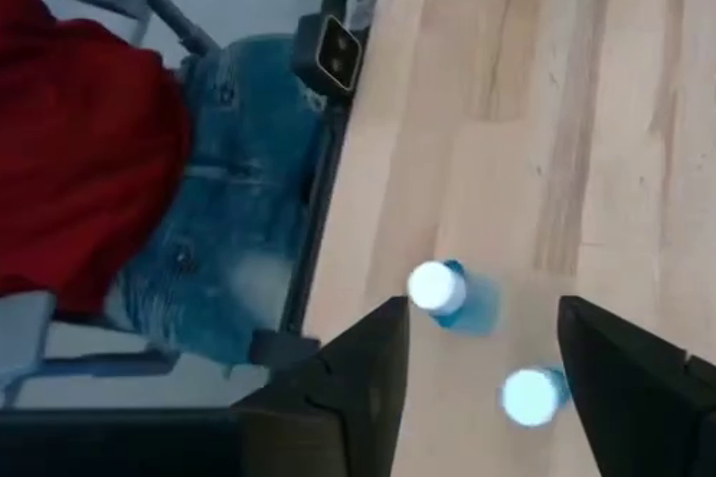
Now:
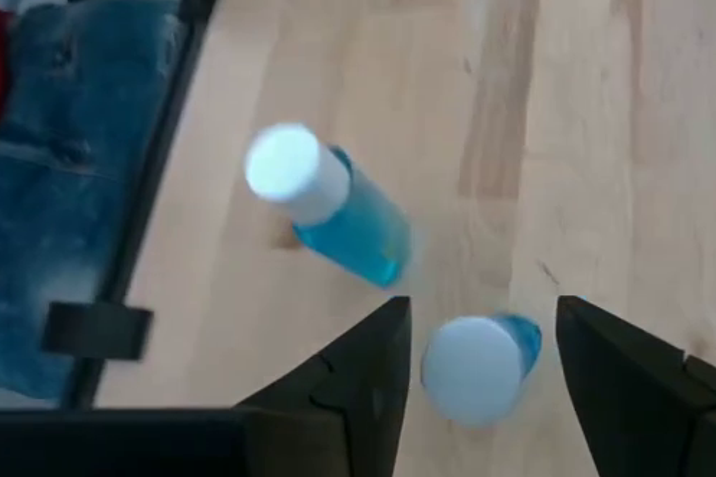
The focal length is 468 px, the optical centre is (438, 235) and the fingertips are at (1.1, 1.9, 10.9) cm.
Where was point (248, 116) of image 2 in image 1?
[380, 201]
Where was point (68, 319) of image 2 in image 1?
[262, 341]
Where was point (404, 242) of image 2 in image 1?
[495, 306]
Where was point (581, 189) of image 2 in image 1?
[622, 270]
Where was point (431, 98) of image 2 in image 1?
[512, 193]
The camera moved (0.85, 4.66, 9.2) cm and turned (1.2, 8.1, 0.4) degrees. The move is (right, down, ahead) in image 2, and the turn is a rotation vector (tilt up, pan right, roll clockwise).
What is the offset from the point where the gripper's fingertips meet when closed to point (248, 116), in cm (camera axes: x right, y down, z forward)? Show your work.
In image 1: (380, 201)
Lens distortion: small
Without the rotation = (380, 201) rotated by (-1.2, -8.1, -0.4) degrees = (311, 211)
Parallax in y = 211 - 116 = 95 px
Pixels from centre = 211 - 235 = -24 px
Depth = (focal length * move down - pixels from centre * move ahead) / parallax = (468 * 4.66 - (-24) * 9.2) / 95 = (2180.88 - (-220.8)) / 95 = 2401.68 / 95 = 25.3 cm
Right of the camera = (x - centre x) * depth / focal length = (248 - 438) * 25.3 / 468 = -10.3 cm
Down from the camera = (y - centre y) * depth / focal length = (116 - 235) * 25.3 / 468 = -6.4 cm
Offset = (right, down, depth) - fingertips = (-10.3, -6.4, 25.3) - (1.1, 1.9, 10.9) = (-11.4, -8.3, 14.4) cm
Between the fingers? no
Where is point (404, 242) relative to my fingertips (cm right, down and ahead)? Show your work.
In image 1: (495, 306)
Lens distortion: small
Without the rotation = (495, 306) rotated by (-1.2, -8.1, -0.4) degrees = (429, 315)
Parallax in y = 315 - 242 = 73 px
Pixels from centre = 315 - 235 = 80 px
Depth = (focal length * move down - pixels from centre * move ahead) / parallax = (468 * 4.66 - 80 * 9.2) / 73 = (2180.88 - 736) / 73 = 1444.88 / 73 = 19.8 cm
Right of the camera = (x - centre x) * depth / focal length = (404 - 438) * 19.8 / 468 = -1.4 cm
Down from the camera = (y - centre y) * depth / focal length = (242 - 235) * 19.8 / 468 = 0.3 cm
Offset = (right, down, depth) - fingertips = (-1.4, 0.3, 19.8) - (1.1, 1.9, 10.9) = (-2.5, -1.6, 8.9) cm
Between the fingers? no
